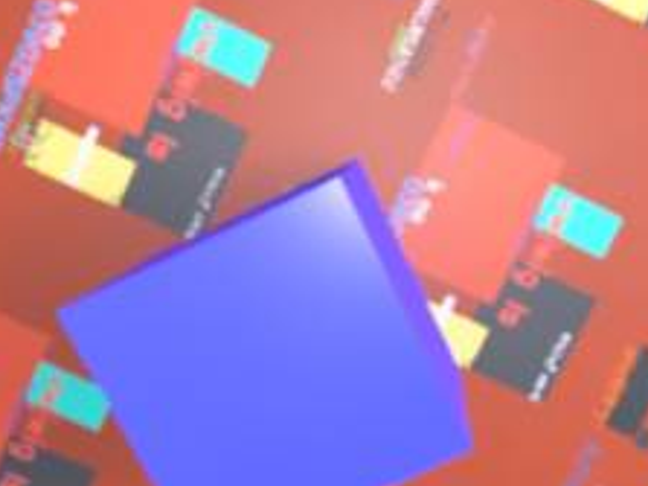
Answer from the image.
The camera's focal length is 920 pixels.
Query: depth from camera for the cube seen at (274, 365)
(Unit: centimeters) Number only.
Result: 10.5
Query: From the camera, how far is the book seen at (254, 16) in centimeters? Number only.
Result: 13.3
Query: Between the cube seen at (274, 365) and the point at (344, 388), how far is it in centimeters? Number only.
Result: 0.8
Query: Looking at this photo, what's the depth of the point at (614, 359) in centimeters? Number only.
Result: 13.5
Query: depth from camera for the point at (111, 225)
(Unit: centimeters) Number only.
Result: 14.0
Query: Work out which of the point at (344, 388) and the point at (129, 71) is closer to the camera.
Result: point at (344, 388)
